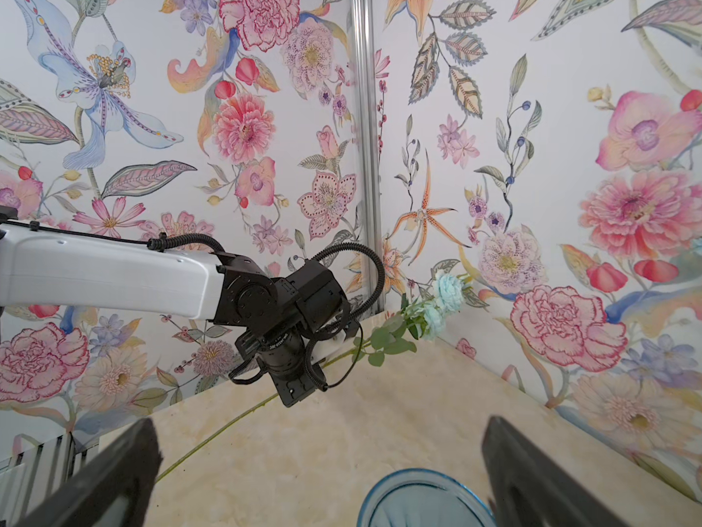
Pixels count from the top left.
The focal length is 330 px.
- Tell me how far into the scene the blue flower at <449, 292> sits, measured from the camera. In mm, please.
- 553 mm
- Depth of the point at <211, 57> from the viewer? In mm, please.
- 577 mm
- The point at <425, 153> vs the point at <92, 291>: is the first one farther from the camera? (yes/no)
- yes
